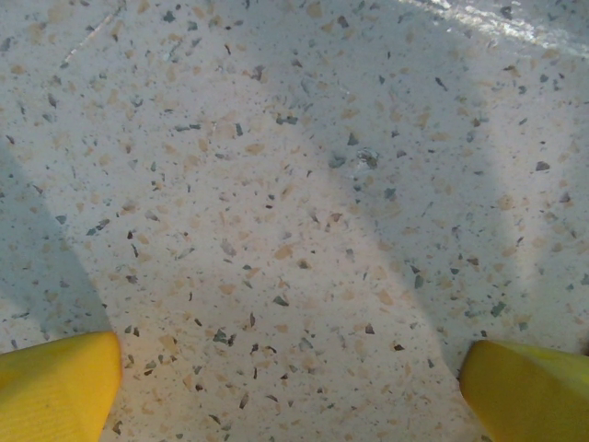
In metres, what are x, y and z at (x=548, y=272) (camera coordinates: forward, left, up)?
(0.084, -0.060, -0.012)

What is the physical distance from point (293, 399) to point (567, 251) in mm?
76

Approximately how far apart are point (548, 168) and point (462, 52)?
3.3 centimetres

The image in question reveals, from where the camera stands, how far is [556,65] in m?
0.08

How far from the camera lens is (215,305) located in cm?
9.1

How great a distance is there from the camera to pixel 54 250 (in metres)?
0.09

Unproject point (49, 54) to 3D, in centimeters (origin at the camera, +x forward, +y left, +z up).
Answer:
(8.9, 6.2, 4.2)

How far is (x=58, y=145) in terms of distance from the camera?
0.09 meters

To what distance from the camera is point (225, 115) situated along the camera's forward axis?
0.09m

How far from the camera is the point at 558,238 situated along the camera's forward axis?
83mm

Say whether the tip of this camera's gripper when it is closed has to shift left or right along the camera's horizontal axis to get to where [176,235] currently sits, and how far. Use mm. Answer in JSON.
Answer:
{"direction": "left", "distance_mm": 31}

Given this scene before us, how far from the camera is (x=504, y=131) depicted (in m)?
0.08

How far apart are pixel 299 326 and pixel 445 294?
1.44 inches

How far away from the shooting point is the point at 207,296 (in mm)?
91

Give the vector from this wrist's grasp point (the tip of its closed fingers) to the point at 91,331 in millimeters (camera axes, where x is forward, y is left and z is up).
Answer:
(2, 55, 5)

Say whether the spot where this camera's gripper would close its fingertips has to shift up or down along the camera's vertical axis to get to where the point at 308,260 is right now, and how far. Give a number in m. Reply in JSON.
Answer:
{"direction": "up", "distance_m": 0.024}

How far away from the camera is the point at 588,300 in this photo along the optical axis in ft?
0.28

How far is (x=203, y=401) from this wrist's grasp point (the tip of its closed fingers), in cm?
2.8

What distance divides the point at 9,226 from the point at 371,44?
0.10 m

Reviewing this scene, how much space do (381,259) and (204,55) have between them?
0.07 metres

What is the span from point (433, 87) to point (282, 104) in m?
0.04

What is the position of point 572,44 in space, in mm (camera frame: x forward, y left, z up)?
(80, -62, 39)
